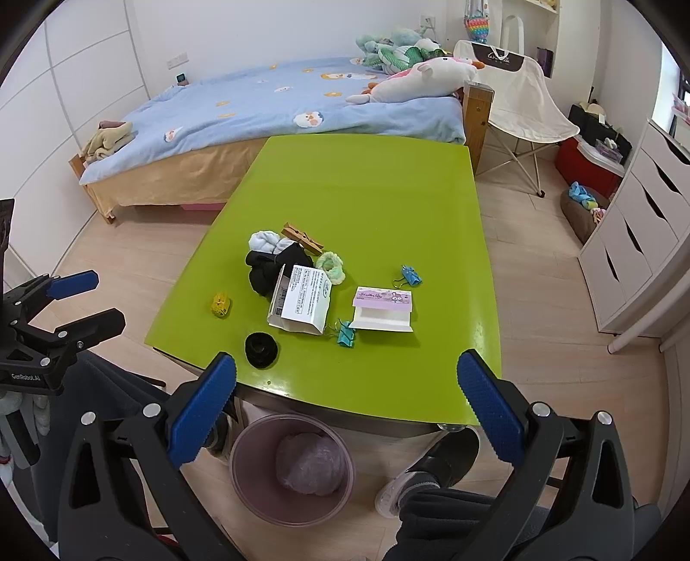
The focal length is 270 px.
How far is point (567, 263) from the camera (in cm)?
77.6
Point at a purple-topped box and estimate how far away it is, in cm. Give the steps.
Pixel: (383, 304)
Edges: (354, 307), (411, 312)
Size in the image = sqrt((411 - 354)^2 + (312 - 307)^2) = 57 px
Actual size ≈ 6.6 cm
Distance from the camera = focal length * actual size / size in the image = 270 * 6.6 / 57 = 31.3 cm
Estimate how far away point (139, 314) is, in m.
0.787
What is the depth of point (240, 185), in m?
0.495
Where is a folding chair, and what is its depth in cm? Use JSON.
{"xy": [518, 86], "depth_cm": 88.0}
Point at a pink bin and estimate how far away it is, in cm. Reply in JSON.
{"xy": [293, 468], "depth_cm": 47.5}
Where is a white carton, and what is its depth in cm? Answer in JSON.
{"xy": [302, 298], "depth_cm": 27.1}
